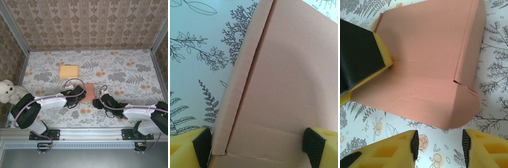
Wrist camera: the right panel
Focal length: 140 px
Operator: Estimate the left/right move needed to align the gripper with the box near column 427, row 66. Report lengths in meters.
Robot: Left: 0.011 metres
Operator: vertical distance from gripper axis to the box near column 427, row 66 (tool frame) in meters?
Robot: Up: 0.032 metres
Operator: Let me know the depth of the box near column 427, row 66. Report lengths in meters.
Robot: 0.127 metres
